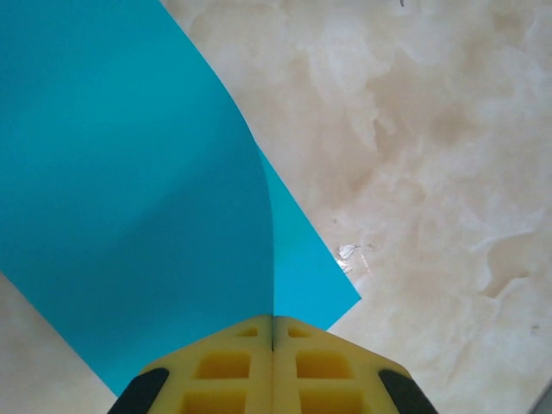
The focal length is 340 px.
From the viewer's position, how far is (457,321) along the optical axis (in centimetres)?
17.1

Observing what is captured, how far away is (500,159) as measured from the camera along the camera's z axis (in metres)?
0.18

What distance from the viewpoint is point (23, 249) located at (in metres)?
0.11

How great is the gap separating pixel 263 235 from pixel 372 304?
62 mm

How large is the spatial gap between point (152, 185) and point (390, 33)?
0.422ft

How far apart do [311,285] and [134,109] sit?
9.8 centimetres

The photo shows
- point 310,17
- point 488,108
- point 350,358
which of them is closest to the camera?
point 350,358

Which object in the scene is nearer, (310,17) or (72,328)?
(72,328)

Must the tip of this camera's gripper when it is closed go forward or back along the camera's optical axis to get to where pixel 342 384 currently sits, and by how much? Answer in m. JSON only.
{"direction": "back", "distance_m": 0.033}

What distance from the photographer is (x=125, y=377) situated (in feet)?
0.40

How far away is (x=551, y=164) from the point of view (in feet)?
0.63

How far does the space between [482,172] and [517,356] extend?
10.3cm

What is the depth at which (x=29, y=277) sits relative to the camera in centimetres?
11.3

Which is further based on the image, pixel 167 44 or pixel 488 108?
pixel 488 108

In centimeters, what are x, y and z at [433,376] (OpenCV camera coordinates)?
(8.1, 8.3, 16.6)

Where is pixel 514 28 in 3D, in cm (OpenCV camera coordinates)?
(13.2, -9.8, 18.2)

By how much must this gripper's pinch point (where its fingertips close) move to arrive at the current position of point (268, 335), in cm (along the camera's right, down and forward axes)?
(-0.1, -0.5, -1.5)

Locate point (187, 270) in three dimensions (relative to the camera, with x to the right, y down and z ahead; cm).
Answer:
(-3.1, 2.3, 12.8)

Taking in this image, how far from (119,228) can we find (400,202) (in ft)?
0.40

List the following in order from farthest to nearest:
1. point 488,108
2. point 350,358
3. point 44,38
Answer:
point 488,108 → point 44,38 → point 350,358

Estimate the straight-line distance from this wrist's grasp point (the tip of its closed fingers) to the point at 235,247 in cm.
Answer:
4.6

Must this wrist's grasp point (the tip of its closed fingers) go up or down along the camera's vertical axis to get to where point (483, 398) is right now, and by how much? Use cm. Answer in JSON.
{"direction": "down", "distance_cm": 6.5}

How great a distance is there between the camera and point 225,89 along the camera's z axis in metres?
0.13

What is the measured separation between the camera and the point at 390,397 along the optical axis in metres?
0.06

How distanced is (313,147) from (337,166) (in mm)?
14

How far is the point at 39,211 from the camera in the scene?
114 millimetres

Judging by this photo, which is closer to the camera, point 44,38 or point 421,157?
point 44,38
